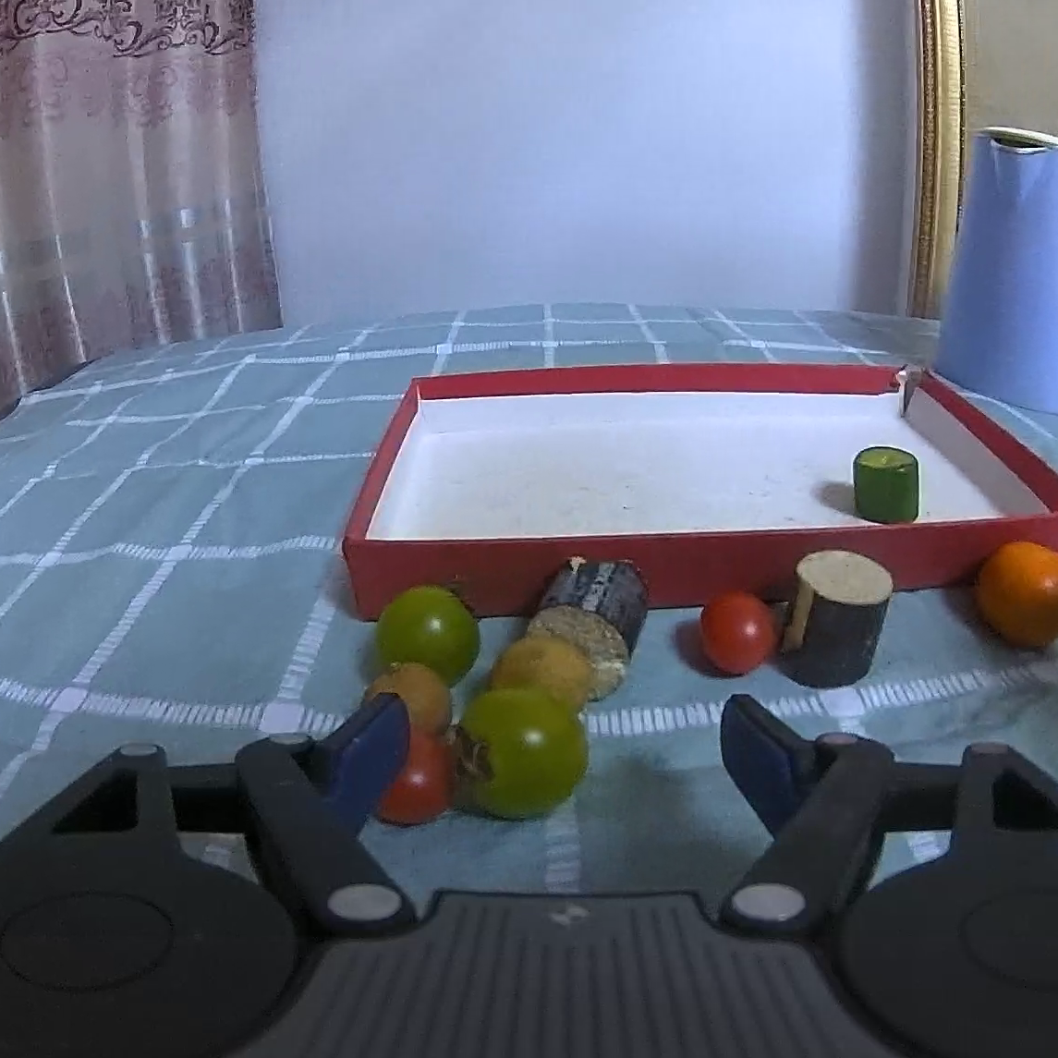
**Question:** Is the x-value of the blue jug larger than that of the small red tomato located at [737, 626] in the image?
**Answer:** yes

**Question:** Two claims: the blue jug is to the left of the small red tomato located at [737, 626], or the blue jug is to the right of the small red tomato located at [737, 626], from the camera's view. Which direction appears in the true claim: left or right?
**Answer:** right

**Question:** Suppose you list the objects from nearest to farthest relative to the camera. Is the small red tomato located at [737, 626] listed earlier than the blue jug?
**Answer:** yes

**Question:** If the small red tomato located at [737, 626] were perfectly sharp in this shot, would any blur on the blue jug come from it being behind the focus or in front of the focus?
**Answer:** behind the focus

